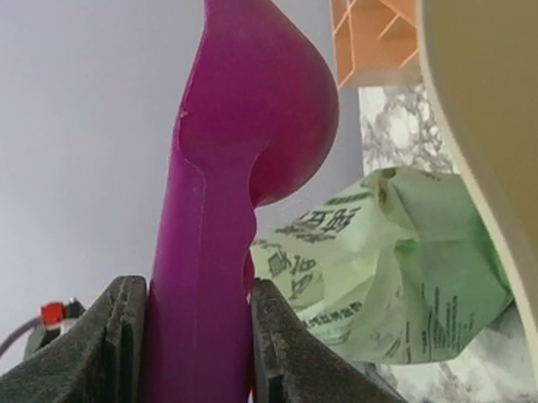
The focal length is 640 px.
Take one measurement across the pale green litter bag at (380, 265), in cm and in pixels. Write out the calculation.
True size ≈ 15.9 cm
Endpoints: (339, 194), (436, 361)
Apparent size = √((436 - 339)² + (361 - 194)²) = 193 px
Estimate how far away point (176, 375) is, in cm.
11.7
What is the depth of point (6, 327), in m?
1.036
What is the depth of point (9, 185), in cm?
103.9
